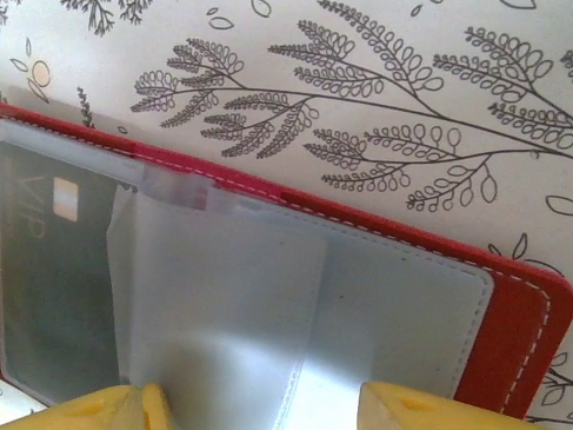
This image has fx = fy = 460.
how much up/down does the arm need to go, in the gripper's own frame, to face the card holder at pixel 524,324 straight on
Up 2.0 cm.

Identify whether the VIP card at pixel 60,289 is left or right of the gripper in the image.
Left.

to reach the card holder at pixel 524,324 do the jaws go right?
Yep.

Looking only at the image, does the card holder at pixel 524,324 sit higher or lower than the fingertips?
Higher.

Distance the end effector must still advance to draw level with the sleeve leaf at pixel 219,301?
~2.4 cm.

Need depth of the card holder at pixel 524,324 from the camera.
~8.4 cm.

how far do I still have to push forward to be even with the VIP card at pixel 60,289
~5.1 cm.

